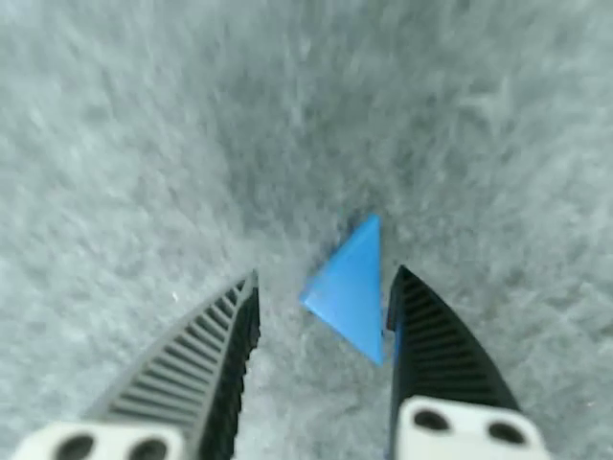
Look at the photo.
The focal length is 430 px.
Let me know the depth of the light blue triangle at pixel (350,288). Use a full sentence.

The distance from the camera to the light blue triangle at pixel (350,288) comes out to 0.133 m.

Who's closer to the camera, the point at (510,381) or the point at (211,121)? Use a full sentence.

Between the point at (510,381) and the point at (211,121), the lens is nearest to the point at (211,121).

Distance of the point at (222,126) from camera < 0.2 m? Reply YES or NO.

YES

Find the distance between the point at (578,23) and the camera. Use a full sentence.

The scene depth at the point at (578,23) is 0.118 m.

